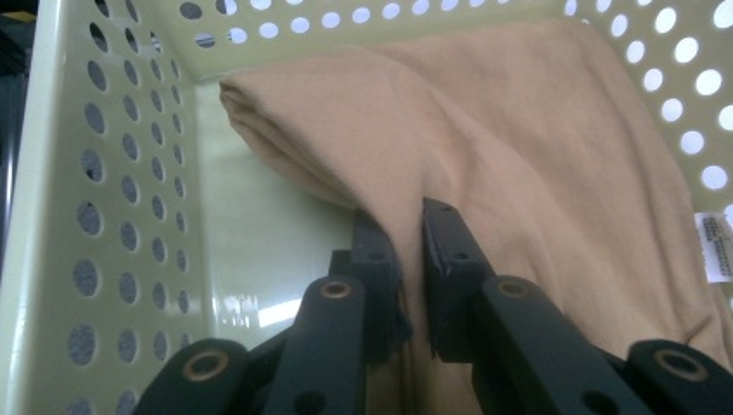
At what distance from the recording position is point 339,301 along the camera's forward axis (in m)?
0.068

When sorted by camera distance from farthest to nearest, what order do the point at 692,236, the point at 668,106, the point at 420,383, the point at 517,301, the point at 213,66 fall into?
the point at 213,66 → the point at 668,106 → the point at 692,236 → the point at 420,383 → the point at 517,301

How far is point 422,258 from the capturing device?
3.63 inches

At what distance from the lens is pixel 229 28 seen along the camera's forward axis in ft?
0.557

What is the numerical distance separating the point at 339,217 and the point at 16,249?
4.27 inches

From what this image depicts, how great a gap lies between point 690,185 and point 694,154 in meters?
0.015

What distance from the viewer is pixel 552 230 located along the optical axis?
0.127 meters

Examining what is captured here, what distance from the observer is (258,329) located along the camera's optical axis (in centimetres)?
15.0

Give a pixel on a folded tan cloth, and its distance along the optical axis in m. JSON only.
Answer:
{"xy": [536, 147], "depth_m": 0.154}

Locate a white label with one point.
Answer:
[716, 246]

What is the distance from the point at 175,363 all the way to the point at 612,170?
154mm

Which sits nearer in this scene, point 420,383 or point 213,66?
point 420,383

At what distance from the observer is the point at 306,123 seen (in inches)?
4.35

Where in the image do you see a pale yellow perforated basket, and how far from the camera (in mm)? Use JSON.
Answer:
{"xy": [102, 173], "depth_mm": 101}

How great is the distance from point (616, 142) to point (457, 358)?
0.120 metres

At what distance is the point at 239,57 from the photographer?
0.184m

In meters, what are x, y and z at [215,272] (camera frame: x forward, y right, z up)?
(0.157, -0.064, -0.027)

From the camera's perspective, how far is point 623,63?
0.162 meters

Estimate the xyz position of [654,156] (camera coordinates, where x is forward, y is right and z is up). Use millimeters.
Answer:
(139, 107, 19)

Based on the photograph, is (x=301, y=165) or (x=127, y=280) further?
(x=301, y=165)
